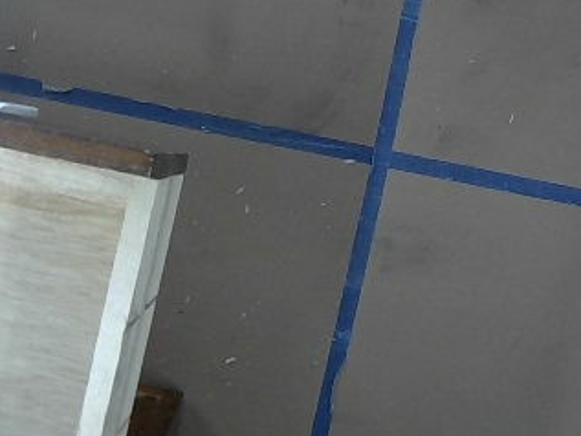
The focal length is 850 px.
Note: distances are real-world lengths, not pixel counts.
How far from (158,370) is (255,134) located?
0.479 ft

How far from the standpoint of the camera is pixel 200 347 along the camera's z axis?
491 millimetres

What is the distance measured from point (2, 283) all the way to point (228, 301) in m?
0.152

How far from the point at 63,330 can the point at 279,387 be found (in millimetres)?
166

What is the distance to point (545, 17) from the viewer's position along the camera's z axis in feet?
1.481

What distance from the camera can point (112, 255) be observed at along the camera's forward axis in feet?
1.169

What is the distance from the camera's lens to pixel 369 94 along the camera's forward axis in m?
0.463

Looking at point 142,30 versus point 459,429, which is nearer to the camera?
point 142,30

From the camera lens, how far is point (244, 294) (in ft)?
1.589

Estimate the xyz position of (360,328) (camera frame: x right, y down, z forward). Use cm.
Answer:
(4.0, 6.3, 48.5)

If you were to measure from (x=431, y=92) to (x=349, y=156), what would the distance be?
57 mm

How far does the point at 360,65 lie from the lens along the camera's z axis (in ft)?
1.510

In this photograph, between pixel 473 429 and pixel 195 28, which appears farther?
pixel 473 429

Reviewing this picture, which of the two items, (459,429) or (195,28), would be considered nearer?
(195,28)

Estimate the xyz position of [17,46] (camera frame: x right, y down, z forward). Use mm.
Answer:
(-148, -93, 466)

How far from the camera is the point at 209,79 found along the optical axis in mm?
465

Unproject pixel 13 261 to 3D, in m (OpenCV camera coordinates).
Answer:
(-0.114, 0.017, 0.359)

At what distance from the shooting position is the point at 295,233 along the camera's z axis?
47.7cm

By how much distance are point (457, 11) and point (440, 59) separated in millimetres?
27

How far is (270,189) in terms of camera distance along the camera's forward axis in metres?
0.474
